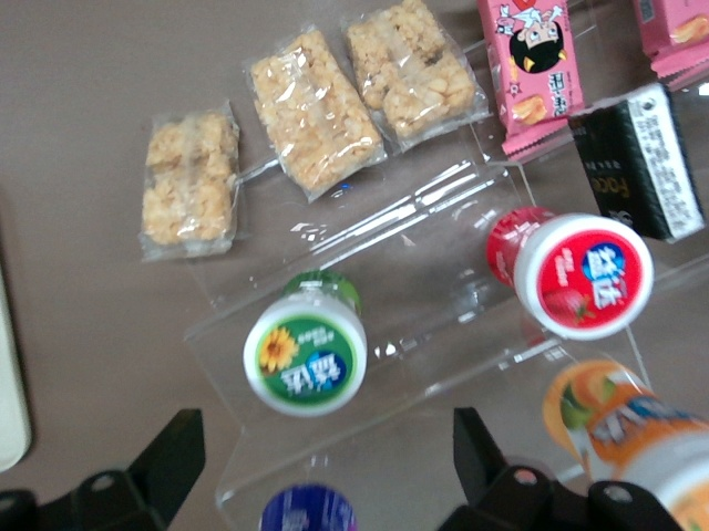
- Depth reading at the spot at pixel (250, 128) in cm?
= 33.6
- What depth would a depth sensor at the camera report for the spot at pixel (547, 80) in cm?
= 26.7
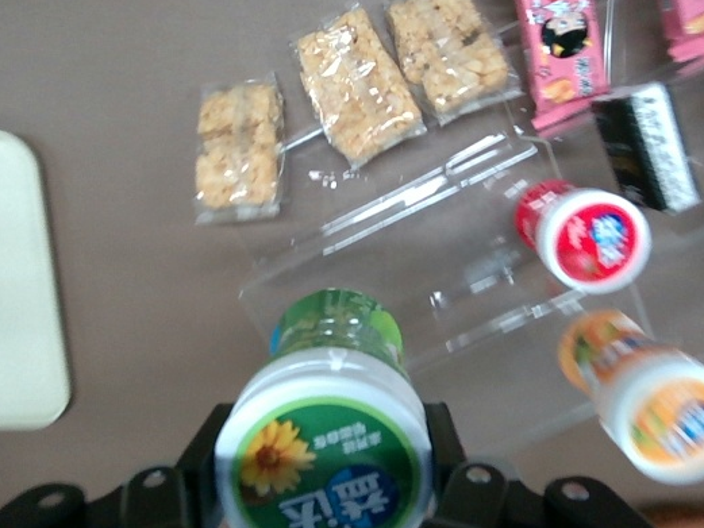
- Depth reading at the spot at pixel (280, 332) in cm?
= 17.9
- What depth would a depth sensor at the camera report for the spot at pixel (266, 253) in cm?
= 45.5
